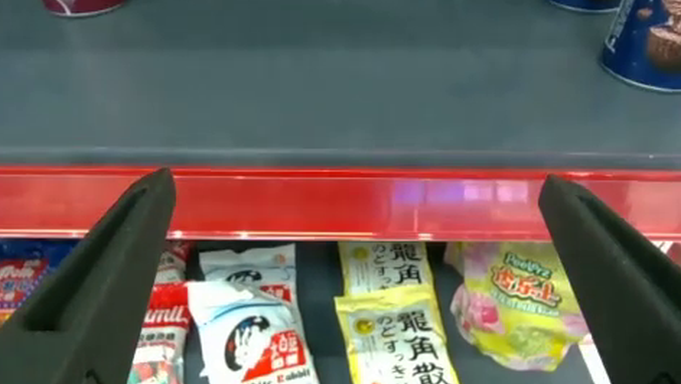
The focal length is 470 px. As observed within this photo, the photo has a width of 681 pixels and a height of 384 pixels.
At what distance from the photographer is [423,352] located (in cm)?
48.5

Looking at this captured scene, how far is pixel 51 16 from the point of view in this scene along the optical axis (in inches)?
12.55

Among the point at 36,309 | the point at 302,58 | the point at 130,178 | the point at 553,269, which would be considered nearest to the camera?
the point at 36,309

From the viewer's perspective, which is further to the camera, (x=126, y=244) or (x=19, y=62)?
(x=19, y=62)

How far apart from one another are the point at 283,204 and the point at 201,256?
0.357 meters

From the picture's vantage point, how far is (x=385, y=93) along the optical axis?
10.34 inches

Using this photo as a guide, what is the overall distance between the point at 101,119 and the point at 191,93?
1.86 inches

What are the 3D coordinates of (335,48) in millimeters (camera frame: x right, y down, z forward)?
(-4, -88, 297)

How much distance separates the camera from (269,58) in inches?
11.25

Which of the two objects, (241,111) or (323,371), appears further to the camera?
(323,371)

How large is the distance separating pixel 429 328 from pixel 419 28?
31.8cm

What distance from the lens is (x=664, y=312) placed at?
0.273ft

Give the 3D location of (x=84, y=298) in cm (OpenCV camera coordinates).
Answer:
(-4.6, 1.9, 8.2)

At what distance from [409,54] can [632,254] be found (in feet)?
0.716

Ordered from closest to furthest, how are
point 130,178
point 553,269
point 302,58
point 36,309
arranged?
point 36,309 < point 130,178 < point 302,58 < point 553,269

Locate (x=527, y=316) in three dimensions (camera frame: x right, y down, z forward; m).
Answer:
(0.180, 0.122, 0.466)

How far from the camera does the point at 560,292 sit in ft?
1.420

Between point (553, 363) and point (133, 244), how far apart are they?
50.4 cm

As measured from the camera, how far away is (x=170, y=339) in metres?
0.475

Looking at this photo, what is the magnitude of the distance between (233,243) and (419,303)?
0.775 ft

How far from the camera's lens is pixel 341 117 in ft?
0.805

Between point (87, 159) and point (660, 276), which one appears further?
point (87, 159)

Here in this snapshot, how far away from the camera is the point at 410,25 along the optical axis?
0.322 m
